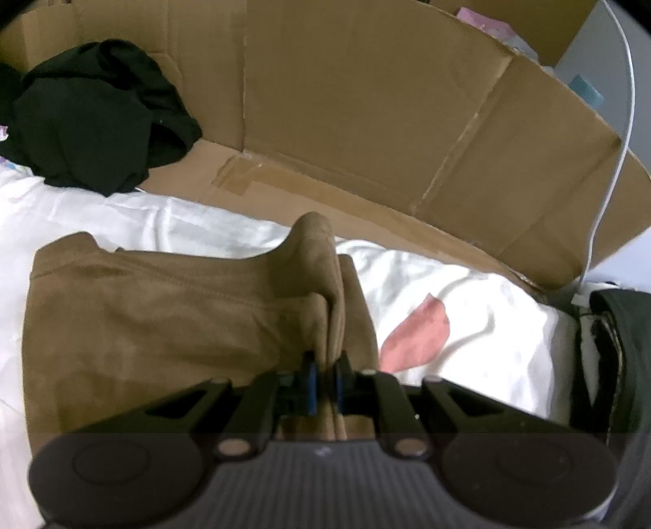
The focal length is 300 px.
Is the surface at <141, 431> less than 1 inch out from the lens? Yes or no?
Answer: No
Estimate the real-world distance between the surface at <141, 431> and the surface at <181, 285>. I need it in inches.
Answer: 5.1 inches
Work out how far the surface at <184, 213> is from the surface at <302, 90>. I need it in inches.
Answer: 6.0 inches
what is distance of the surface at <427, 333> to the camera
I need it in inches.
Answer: 8.5 inches
